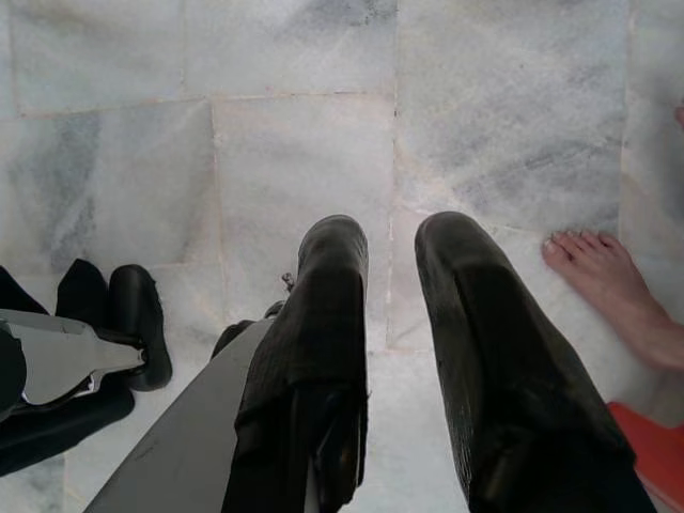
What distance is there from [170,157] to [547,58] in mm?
569

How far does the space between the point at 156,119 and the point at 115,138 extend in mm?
70

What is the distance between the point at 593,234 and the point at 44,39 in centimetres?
85.9

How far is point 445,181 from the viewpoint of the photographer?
634 mm

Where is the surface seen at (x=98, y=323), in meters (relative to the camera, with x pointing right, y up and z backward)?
(-0.353, -0.106, -0.626)

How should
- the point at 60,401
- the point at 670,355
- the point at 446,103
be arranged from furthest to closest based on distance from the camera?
the point at 446,103
the point at 670,355
the point at 60,401

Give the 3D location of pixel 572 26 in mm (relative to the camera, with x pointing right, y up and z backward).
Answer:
(328, 318, -614)

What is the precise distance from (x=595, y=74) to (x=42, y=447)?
3.088 feet

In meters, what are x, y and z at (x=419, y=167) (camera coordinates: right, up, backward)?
(0.113, 0.121, -0.632)

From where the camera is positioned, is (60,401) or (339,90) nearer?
(60,401)

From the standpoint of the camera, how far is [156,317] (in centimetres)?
65.1

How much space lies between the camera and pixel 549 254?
61.1 cm

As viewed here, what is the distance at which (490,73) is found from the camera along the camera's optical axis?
2.038ft

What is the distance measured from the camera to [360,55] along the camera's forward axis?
625 mm

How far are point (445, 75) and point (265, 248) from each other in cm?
36.2

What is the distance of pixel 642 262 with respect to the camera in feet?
2.025

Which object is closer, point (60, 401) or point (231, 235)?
point (60, 401)

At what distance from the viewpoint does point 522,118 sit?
630mm

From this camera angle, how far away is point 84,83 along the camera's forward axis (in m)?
0.653

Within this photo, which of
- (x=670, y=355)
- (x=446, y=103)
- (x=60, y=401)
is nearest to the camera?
(x=60, y=401)

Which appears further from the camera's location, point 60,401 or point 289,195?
point 289,195

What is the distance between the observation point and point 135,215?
25.81 inches

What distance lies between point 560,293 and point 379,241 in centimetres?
27.4
